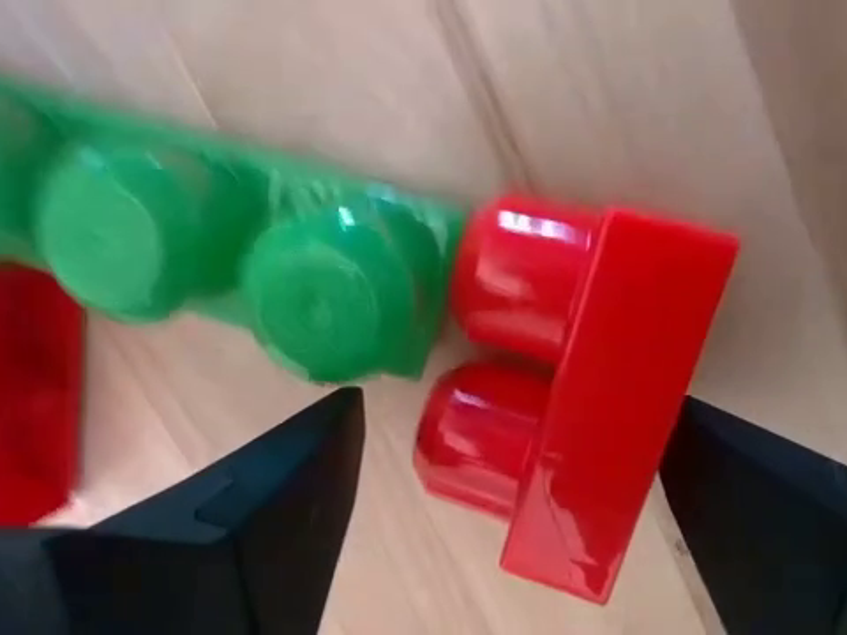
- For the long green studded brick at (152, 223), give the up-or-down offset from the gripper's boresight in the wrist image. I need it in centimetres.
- Up by 4.1 cm
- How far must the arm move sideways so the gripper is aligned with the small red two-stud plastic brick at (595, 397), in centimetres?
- Right by 0.9 cm
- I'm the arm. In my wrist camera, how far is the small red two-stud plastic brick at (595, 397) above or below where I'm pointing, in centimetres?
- Up by 1.8 cm
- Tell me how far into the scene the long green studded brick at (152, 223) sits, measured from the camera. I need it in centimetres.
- 8.1 cm
